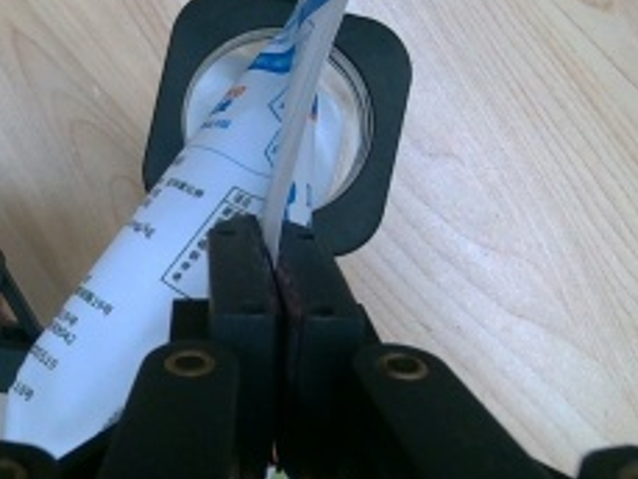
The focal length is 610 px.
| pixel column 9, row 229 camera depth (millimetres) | 237 |
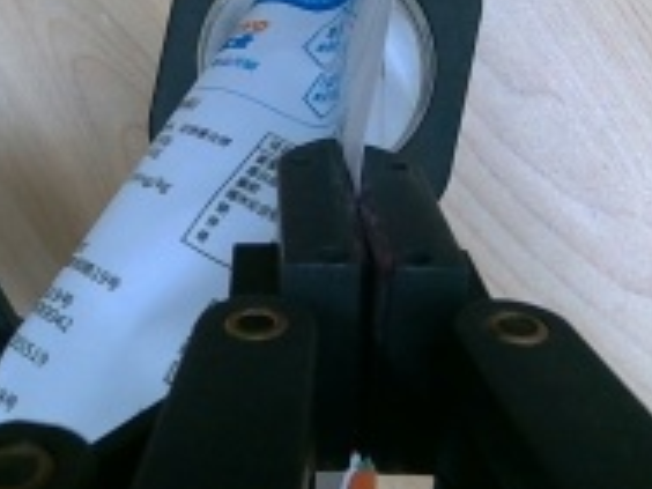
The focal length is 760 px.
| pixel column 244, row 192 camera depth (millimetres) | 121 |
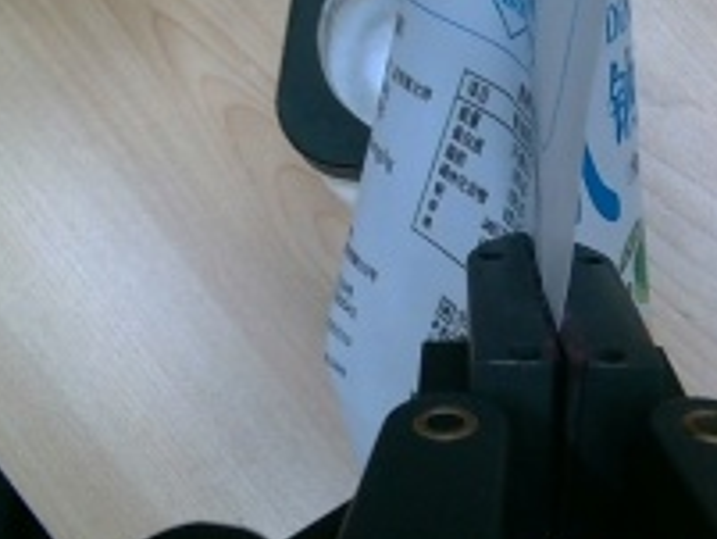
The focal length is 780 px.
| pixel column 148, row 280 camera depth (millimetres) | 281 |
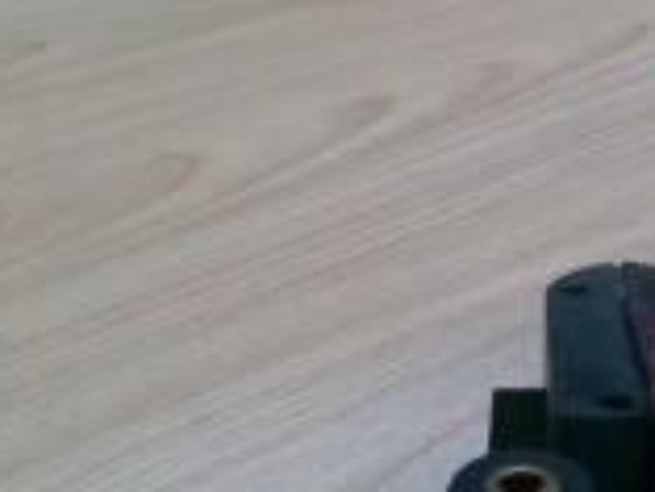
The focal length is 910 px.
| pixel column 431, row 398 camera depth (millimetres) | 165 |
